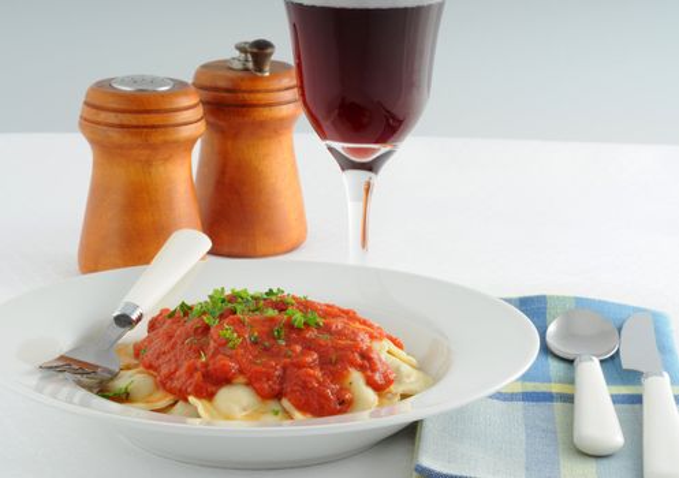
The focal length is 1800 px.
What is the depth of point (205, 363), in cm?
76.7
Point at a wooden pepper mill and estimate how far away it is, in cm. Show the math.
Location: (249, 155)
Edges: (246, 43), (254, 256)
Apparent span = √((254 - 246)² + (256 - 43)²) = 213 px
Actual span ≈ 12.2 cm
Depth = focal length · actual span / apparent span = 1800 · 12.2 / 213 = 103.1 cm
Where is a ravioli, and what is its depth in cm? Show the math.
Location: (264, 362)
Edges: (122, 362), (417, 362)
Apparent span = 417 - 122 = 295 px
Actual span ≈ 12.7 cm
Depth = focal length · actual span / apparent span = 1800 · 12.7 / 295 = 77.5 cm
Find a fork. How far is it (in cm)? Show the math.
Location: (133, 310)
Edges: (73, 378), (200, 232)
Apparent span = √((200 - 73)² + (378 - 232)²) = 194 px
Actual span ≈ 9.0 cm
Depth = focal length · actual span / apparent span = 1800 · 9.0 / 194 = 83.5 cm
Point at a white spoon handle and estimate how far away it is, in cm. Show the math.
Location: (594, 411)
Edges: (585, 355), (601, 455)
Apparent span = √((601 - 585)² + (455 - 355)²) = 101 px
Actual span ≈ 4.2 cm
Depth = focal length · actual span / apparent span = 1800 · 4.2 / 101 = 74.9 cm
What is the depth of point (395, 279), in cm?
87.9
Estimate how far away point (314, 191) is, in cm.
118.3
